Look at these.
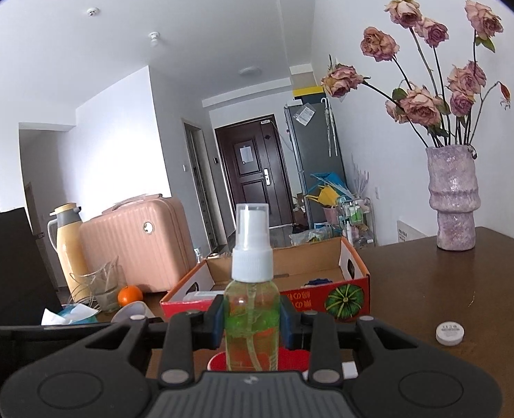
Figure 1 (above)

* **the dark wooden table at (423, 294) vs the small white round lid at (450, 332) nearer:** the small white round lid
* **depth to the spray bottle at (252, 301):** 11.1 cm
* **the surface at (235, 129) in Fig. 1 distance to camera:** 479.5 cm
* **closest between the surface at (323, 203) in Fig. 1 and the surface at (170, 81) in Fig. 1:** the surface at (323, 203) in Fig. 1
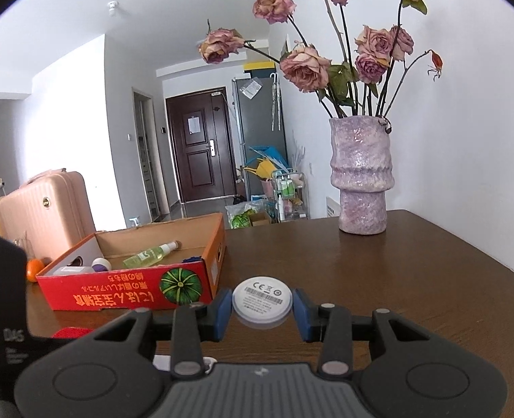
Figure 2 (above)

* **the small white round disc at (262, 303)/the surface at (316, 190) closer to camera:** the small white round disc at (262, 303)
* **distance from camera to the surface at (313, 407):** 3.9 cm
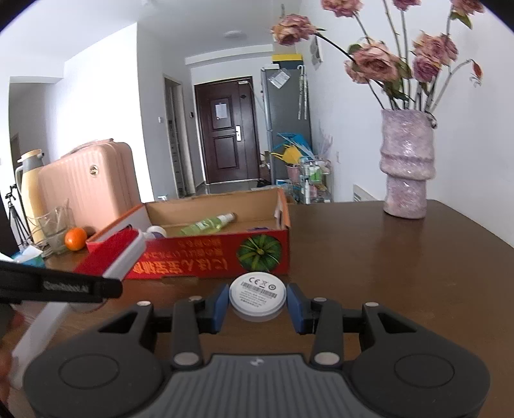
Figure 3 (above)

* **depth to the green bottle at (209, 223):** 46.2 cm
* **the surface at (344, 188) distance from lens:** 167.6 cm
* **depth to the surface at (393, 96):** 36.5 cm
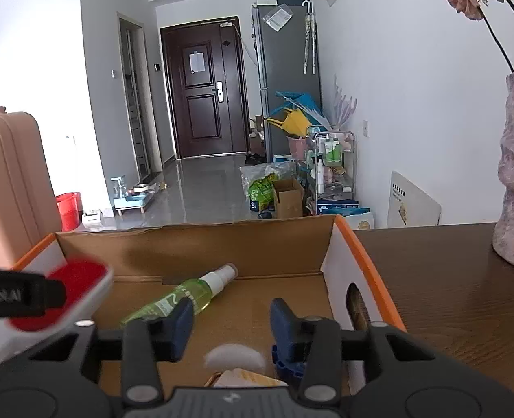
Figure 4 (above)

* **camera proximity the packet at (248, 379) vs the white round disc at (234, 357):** the packet
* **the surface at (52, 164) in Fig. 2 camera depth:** 239.0 cm
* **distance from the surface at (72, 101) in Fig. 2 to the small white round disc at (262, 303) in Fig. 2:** 336.5 cm
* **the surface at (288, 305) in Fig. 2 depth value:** 12.3 cm
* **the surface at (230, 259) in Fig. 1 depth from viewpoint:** 58.4 cm
